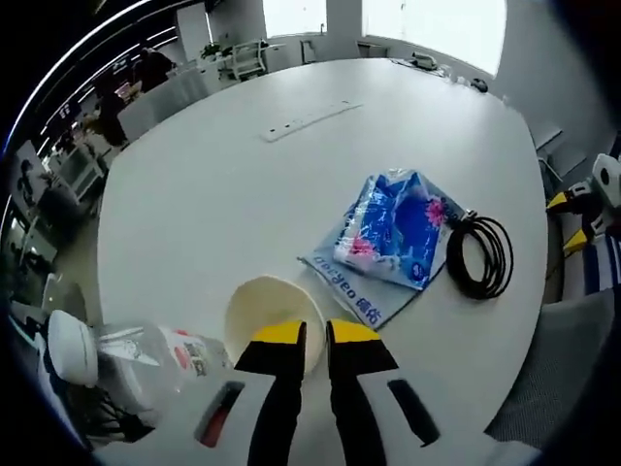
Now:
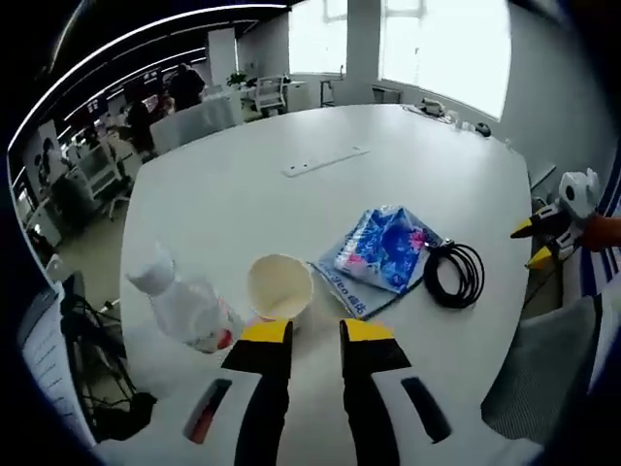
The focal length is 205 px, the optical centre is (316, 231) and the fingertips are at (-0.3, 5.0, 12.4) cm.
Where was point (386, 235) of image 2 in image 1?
[399, 210]
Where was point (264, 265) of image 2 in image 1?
[247, 289]
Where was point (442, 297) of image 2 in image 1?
[468, 285]
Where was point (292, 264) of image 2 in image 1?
[278, 285]
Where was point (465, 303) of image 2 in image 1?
[491, 291]
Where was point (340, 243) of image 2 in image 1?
[339, 224]
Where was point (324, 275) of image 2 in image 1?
[322, 274]
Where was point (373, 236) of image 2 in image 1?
[382, 212]
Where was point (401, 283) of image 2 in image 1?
[422, 276]
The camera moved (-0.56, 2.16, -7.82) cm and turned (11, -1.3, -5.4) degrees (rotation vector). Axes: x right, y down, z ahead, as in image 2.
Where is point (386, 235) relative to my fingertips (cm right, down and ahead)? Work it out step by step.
Same point in image 1: (399, 210)
Lens distortion: small
Corrected for the turn = (399, 210) rotated by (-11, 1.3, 5.4) degrees = (404, 258)
Disparity in y = 258 - 235 = 23 px
Pixels from centre = 258 - 231 = 27 px
Depth = (focal length * move down - pixels from centre * move ahead) / disparity = (205 * 2.16 - 27 * (-7.82)) / 23 = (442.8 - (-211.14)) / 23 = 653.94 / 23 = 28.4 cm
Right of the camera ≈ 10.1 cm
Down from the camera ≈ 0.6 cm
From the fingertips = (right, down, depth) - fingertips = (10.1, 0.6, 28.4) - (-0.3, 5.0, 12.4) = (10.4, -4.4, 16.0) cm
Between the fingers? no
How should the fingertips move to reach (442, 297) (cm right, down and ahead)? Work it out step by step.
Same point in image 1: (468, 285)
Lens distortion: too large to triangulate
Depth by eye ≈ 23.9 cm
Right of the camera ≈ 17.7 cm
Down from the camera ≈ 9.2 cm
From the fingertips = (right, down, depth) - fingertips = (17.7, 9.2, 23.9) - (-0.3, 5.0, 12.4) = (18.0, 4.2, 11.5) cm
Between the fingers? no
